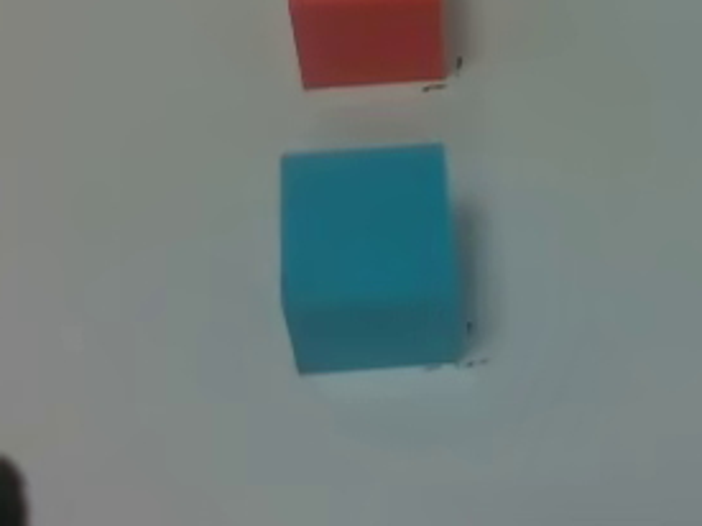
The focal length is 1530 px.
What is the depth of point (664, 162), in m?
0.418
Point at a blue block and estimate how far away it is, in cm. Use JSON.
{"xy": [371, 259], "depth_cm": 35.7}
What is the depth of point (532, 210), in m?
0.410
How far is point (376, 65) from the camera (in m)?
0.423
